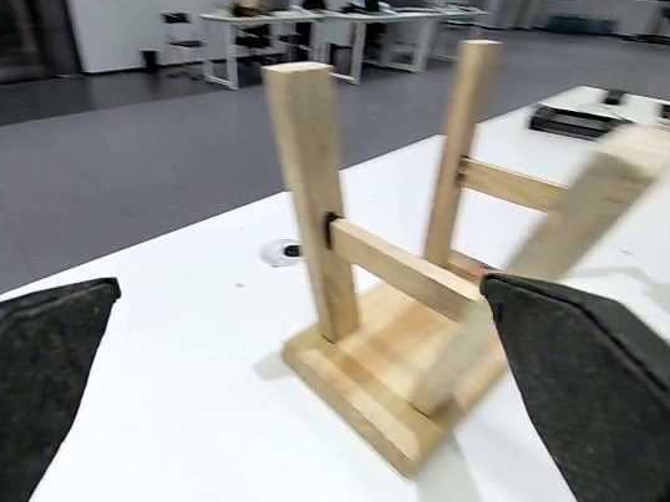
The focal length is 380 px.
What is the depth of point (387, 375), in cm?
30.7
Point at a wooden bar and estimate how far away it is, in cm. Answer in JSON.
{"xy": [426, 282], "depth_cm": 21.3}
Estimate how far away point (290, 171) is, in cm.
23.8
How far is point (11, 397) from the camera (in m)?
0.063
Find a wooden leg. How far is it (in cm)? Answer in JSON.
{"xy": [310, 76], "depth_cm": 20.5}
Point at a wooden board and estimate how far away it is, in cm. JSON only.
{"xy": [366, 374], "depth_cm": 30.8}
